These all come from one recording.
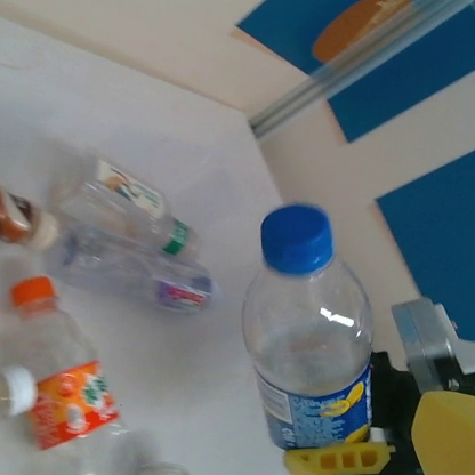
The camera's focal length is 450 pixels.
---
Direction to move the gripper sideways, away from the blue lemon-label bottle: left.
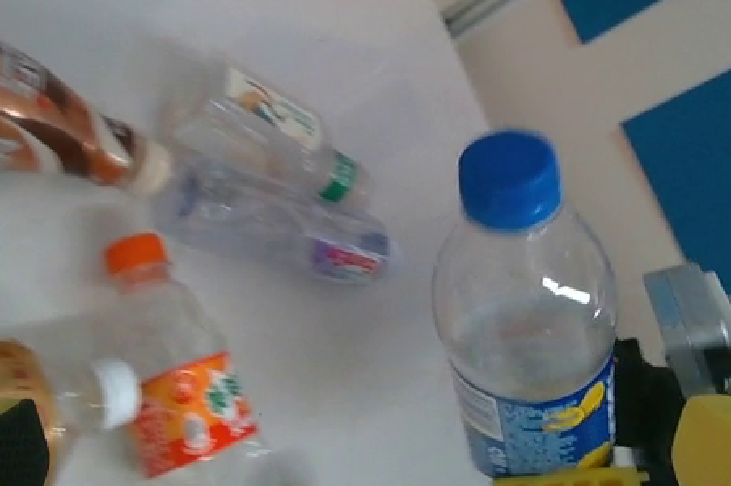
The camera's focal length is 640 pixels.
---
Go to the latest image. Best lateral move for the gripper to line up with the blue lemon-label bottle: right.
